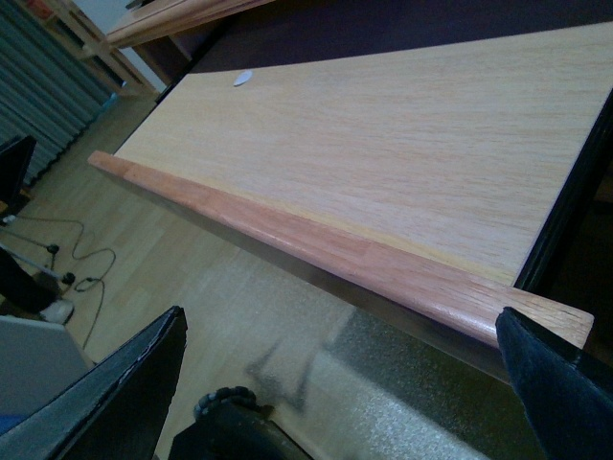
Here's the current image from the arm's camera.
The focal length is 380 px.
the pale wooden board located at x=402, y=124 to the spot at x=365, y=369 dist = 78.8 cm.
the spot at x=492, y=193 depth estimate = 17.2 cm.
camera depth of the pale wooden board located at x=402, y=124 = 23.1 cm.
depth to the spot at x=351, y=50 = 31.5 cm.
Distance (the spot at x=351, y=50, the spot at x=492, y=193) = 20.2 cm.
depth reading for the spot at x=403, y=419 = 79.9 cm.
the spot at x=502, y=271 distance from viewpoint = 14.9 cm.
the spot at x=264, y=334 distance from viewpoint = 116.9 cm.
